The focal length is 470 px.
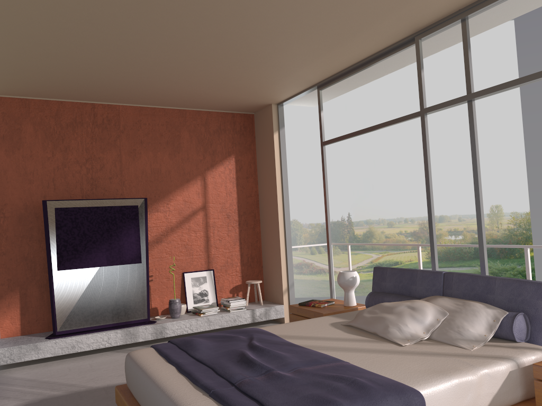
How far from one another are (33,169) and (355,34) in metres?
4.12

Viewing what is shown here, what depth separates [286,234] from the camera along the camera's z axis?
6.70 meters

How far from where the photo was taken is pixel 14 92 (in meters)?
5.56

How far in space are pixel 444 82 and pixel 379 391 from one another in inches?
898

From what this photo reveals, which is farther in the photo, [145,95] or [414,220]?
[414,220]

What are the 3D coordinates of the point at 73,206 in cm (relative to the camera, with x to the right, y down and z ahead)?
(-235, 5, 558)

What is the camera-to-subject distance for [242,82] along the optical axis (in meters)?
5.68

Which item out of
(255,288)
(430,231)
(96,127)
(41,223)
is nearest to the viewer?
(430,231)

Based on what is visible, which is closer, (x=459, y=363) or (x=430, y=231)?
(x=459, y=363)

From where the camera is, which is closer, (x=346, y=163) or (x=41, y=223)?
(x=41, y=223)

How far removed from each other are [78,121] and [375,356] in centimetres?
486

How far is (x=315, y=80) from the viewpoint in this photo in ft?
19.0

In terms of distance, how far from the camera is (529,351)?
9.23 ft

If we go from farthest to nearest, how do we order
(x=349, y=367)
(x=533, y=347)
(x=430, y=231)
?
1. (x=430, y=231)
2. (x=533, y=347)
3. (x=349, y=367)

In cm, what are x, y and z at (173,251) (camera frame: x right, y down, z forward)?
(-135, 67, 653)

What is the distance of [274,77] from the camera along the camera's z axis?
5570mm

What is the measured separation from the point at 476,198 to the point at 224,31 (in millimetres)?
2631

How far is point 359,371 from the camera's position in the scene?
2567 millimetres

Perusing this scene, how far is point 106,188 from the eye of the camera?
6.15 m

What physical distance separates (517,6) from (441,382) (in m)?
3.31

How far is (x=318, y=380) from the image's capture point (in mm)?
2410

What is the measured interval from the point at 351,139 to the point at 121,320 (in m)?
19.1

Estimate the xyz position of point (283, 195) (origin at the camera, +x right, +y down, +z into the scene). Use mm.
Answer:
(178, -110, 6735)
